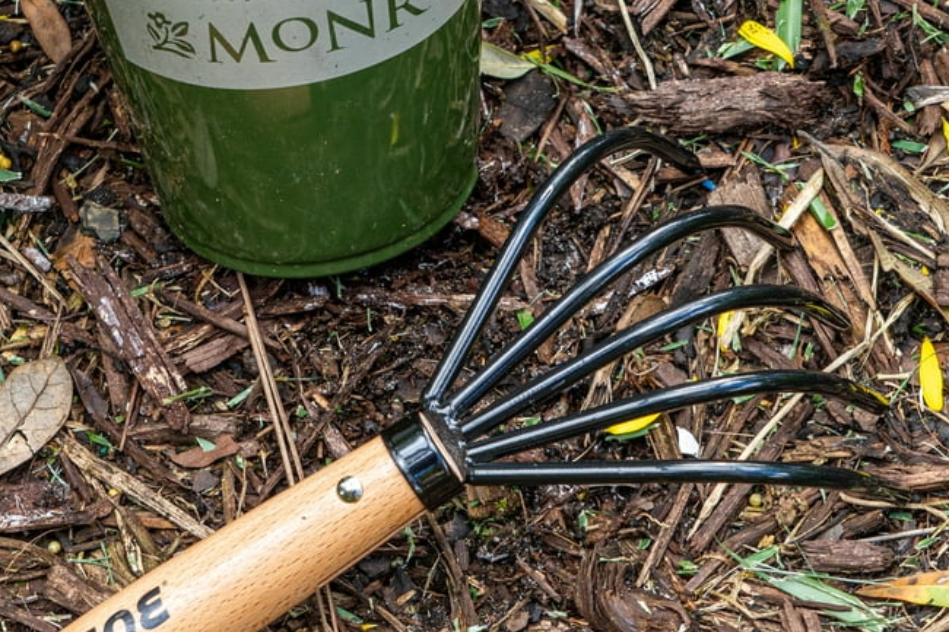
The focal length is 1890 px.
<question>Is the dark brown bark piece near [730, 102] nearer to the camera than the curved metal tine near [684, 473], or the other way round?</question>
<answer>The curved metal tine.</answer>
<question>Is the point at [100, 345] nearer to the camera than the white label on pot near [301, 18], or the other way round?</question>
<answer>The white label on pot near [301, 18].</answer>
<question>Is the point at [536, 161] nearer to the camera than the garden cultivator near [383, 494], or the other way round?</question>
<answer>The garden cultivator near [383, 494].</answer>
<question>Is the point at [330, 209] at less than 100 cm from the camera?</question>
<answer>Yes.</answer>
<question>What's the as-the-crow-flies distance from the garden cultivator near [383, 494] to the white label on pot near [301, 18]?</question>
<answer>Around 13.1 cm.</answer>
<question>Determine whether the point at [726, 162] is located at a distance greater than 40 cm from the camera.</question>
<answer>Yes.</answer>
